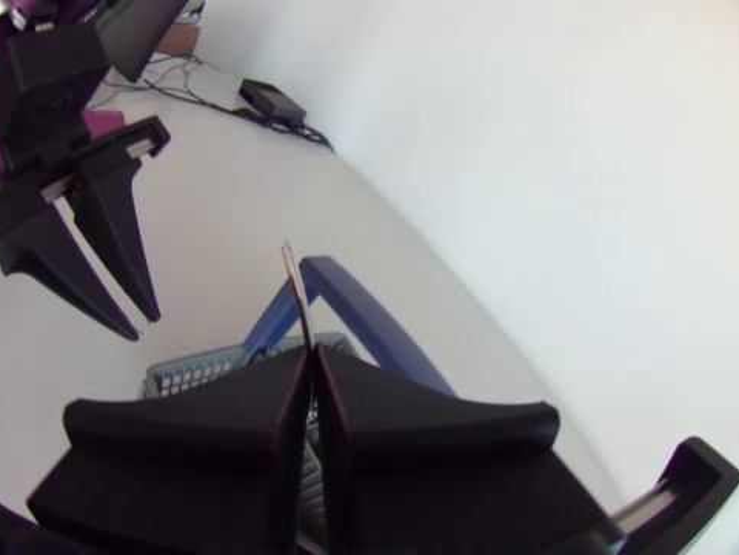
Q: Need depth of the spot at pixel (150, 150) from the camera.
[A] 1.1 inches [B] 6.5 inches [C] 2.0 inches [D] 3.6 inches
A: [B]
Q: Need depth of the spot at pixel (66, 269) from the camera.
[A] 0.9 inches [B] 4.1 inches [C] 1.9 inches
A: [B]
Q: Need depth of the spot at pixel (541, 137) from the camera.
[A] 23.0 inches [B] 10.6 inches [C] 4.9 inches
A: [A]
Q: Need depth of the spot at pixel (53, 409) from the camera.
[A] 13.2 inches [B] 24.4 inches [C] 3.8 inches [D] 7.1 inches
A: [D]
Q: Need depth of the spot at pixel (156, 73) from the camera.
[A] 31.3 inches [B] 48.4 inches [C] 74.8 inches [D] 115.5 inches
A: [A]
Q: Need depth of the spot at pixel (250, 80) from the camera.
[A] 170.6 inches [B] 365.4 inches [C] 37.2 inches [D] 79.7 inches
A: [C]
